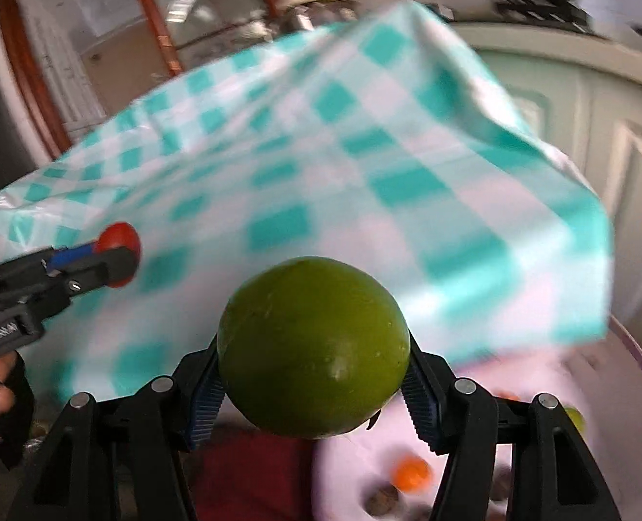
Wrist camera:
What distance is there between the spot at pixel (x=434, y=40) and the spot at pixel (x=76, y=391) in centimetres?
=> 50.4 centimeters
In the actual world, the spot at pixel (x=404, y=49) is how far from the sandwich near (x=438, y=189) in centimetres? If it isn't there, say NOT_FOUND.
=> NOT_FOUND
